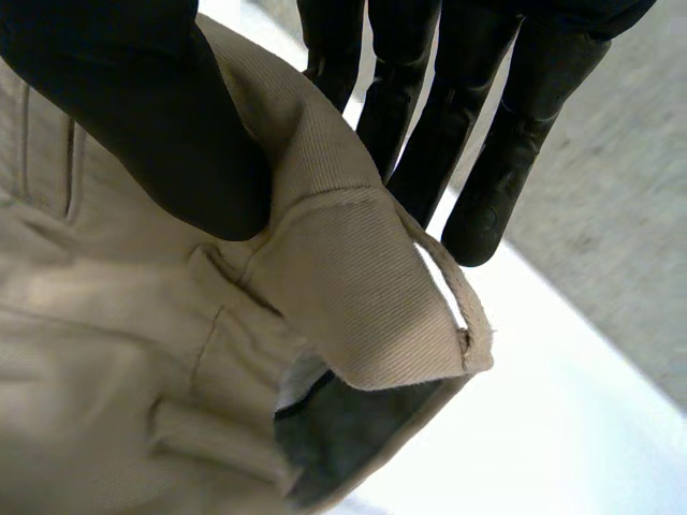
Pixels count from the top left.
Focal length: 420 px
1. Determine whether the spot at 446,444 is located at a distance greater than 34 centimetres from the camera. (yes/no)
no
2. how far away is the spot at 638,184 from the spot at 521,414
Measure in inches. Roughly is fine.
15 inches
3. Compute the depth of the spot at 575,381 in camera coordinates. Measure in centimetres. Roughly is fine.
41 centimetres
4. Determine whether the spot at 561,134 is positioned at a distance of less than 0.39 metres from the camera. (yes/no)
no
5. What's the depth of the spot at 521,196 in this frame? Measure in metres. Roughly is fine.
0.61 metres
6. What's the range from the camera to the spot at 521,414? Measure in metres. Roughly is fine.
0.31 metres
